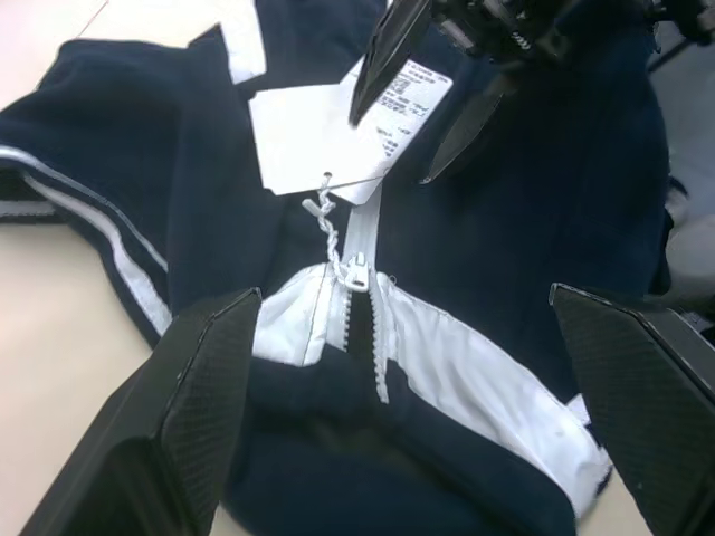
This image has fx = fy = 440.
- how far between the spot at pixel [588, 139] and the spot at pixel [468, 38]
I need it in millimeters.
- Just about 75 mm.
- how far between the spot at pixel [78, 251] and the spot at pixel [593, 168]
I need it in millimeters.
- Just about 250 mm.
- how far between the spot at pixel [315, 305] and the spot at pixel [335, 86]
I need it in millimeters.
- Just about 154 mm.
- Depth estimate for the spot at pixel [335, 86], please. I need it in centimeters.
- That's 26.7 cm.
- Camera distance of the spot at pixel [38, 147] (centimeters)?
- Approximately 22.2 cm.
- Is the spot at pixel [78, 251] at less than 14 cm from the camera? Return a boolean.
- false
